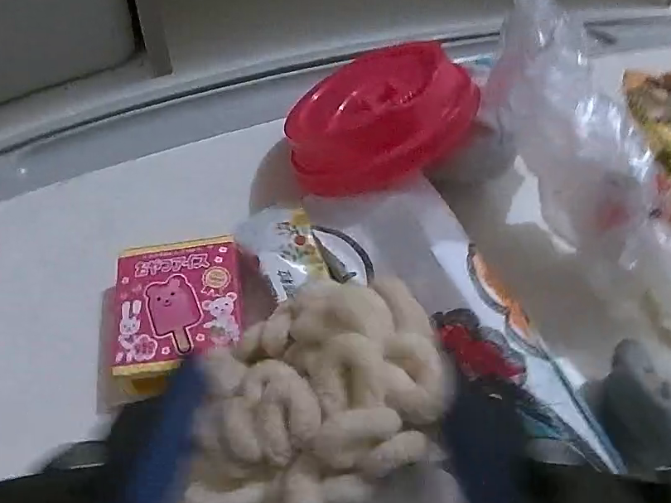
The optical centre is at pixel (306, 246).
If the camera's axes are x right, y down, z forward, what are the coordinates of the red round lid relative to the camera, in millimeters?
(24, -39, 174)
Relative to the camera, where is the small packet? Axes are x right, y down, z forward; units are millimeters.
(-7, 6, 170)
